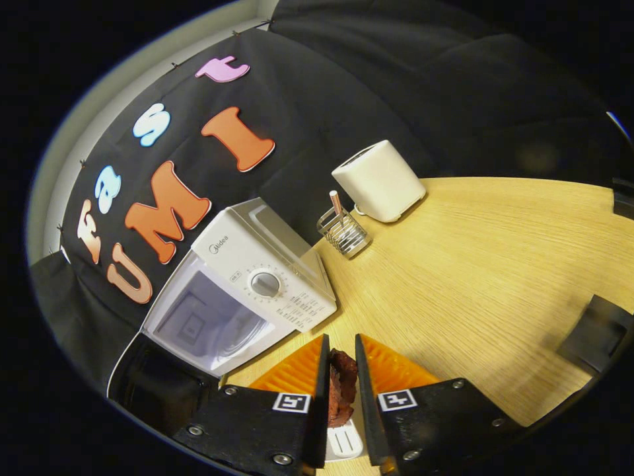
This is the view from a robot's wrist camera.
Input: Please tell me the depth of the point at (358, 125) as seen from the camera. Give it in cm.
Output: The point at (358, 125) sits 71.9 cm from the camera.
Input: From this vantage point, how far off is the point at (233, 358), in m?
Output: The point at (233, 358) appears at a camera distance of 0.388 m.
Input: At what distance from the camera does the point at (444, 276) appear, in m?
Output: From the lens, the point at (444, 276) is about 0.239 m away.
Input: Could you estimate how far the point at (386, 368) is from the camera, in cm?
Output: The depth of the point at (386, 368) is 8.7 cm.
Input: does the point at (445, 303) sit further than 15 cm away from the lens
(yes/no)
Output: Yes.
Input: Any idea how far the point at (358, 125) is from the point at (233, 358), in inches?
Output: The point at (358, 125) and the point at (233, 358) sit about 37.6 in from each other.
